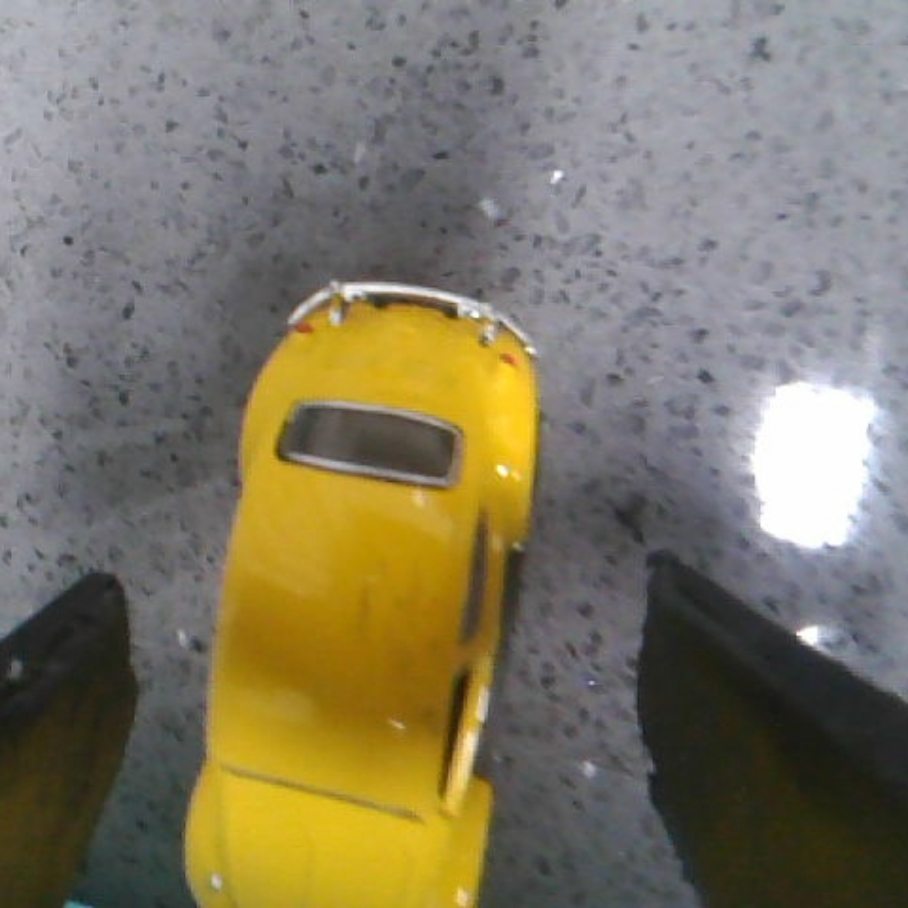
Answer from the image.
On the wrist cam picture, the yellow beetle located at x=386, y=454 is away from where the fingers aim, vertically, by 2 cm up.
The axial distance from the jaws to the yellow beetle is 2 cm.
